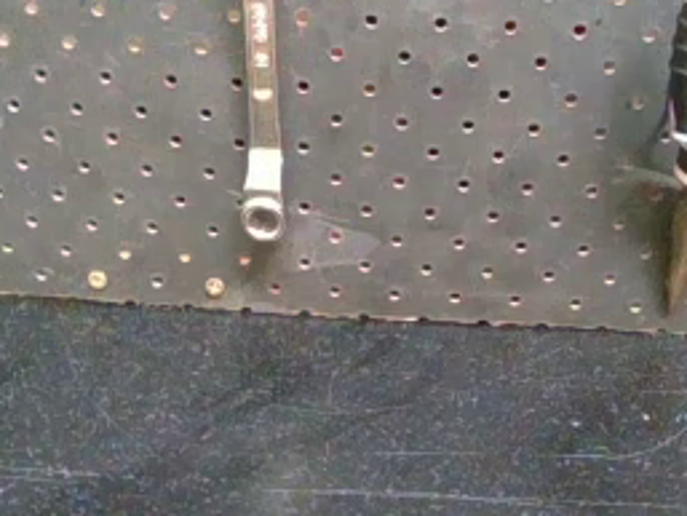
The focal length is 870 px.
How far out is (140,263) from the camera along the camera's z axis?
1.247 ft

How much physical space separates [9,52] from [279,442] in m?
0.183

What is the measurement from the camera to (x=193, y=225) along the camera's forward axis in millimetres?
369

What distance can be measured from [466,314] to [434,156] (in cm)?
7.5

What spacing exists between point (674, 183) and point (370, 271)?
0.426 ft

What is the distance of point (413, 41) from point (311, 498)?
0.169 meters

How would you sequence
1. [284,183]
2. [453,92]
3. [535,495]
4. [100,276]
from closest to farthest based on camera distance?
[535,495] → [453,92] → [284,183] → [100,276]

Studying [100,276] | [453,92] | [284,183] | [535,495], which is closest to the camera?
[535,495]

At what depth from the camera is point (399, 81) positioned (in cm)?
33.1

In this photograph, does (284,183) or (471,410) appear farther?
(284,183)

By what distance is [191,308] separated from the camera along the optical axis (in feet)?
1.276

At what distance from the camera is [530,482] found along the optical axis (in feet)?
0.989

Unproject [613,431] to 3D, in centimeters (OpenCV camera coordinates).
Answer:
(10.1, 6.5, 32.2)

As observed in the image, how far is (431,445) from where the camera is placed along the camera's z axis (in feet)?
1.041

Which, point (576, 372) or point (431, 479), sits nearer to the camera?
point (431, 479)

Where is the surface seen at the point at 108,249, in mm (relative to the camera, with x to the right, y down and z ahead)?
(-101, -4, 379)

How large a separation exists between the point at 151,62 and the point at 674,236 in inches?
8.60

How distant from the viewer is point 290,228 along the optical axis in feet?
1.200

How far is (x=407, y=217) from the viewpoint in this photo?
358mm

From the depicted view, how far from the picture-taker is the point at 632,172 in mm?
339

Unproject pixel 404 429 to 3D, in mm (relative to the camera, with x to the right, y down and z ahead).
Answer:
(23, 64, 324)

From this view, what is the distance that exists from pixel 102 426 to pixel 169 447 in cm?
2.9
